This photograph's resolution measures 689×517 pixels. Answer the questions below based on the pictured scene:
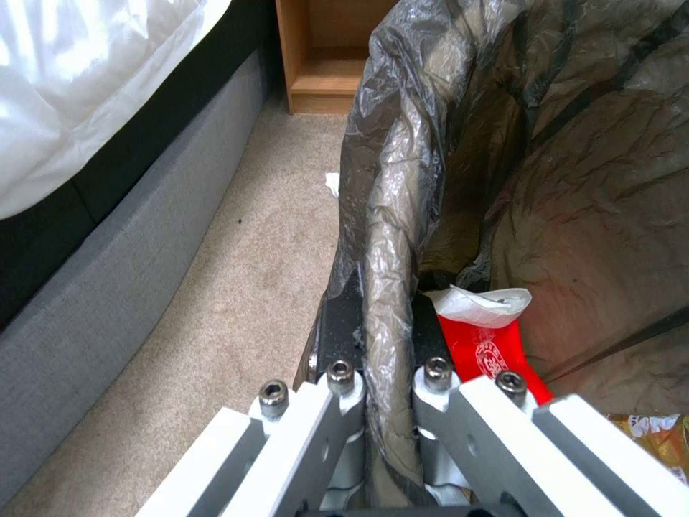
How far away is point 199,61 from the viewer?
0.786 meters

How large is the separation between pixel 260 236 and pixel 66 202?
397 mm

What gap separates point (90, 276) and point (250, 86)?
2.295 feet

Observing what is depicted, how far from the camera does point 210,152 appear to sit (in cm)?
87.5

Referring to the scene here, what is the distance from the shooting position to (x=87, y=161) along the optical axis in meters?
0.535

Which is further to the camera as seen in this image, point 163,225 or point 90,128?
point 163,225

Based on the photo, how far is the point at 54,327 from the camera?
0.546 metres

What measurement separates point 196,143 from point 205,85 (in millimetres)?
113

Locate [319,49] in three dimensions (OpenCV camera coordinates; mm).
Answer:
(-94, -619, 1374)

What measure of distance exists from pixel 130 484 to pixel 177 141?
0.504 m

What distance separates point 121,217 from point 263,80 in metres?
0.744

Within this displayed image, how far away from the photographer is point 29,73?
1.427 ft

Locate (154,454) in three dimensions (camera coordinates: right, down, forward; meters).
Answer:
(-0.321, 0.248, 0.593)

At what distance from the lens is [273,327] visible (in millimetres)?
719

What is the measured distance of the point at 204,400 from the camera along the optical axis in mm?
641

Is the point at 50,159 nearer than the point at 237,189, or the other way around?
the point at 50,159

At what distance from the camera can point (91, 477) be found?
22.70 inches

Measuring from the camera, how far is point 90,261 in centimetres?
57.3

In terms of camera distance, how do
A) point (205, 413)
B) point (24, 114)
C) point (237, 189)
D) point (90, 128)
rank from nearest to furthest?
point (24, 114) < point (90, 128) < point (205, 413) < point (237, 189)

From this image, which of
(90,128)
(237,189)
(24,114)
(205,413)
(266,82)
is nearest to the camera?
(24,114)

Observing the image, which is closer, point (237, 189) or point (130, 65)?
point (130, 65)

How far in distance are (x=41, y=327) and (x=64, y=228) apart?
11.7 centimetres

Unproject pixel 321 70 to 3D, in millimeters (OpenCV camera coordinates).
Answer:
(-82, -512, 1267)
